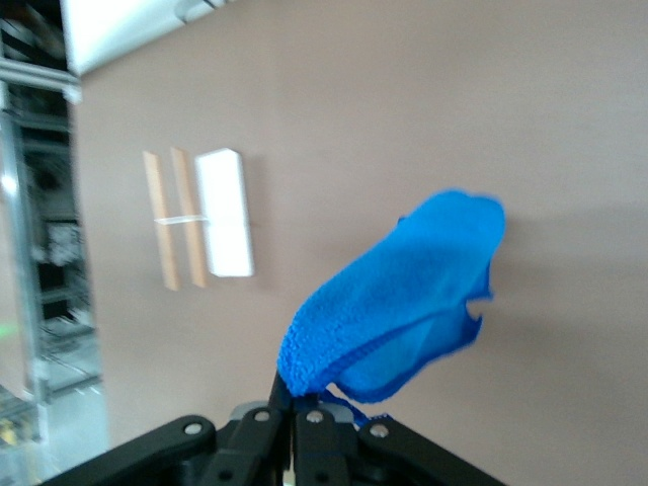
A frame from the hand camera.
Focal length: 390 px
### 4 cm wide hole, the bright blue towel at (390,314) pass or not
No

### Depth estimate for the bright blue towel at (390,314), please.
~150 mm

